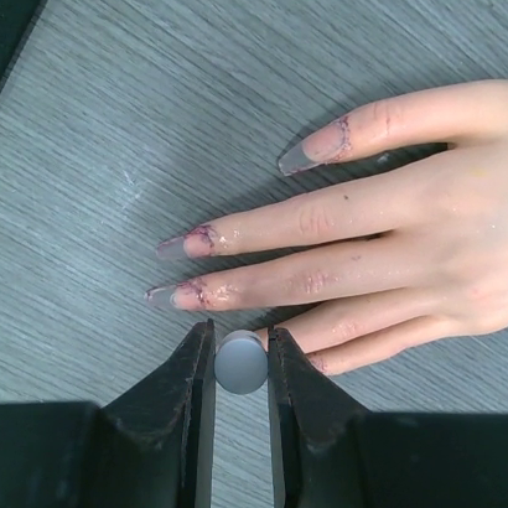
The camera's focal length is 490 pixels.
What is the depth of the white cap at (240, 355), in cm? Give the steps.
Actual size ~ 1.7 cm
Endpoints: (240, 331), (240, 393)
Apparent size = 393 - 331 = 62 px
Depth = focal length * actual size / apparent size = 490 * 1.7 / 62 = 13.4 cm
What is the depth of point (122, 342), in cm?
18.4
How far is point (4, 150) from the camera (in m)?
0.161
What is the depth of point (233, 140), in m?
0.169
